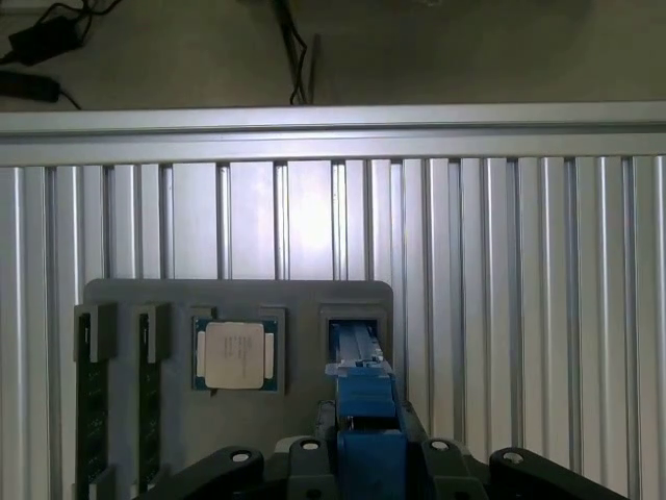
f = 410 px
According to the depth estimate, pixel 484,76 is one thousand one hundred fourteen millimetres from the camera.
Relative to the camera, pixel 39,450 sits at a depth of two hundred seventy-six millimetres.
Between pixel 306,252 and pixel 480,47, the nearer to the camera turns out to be pixel 306,252.
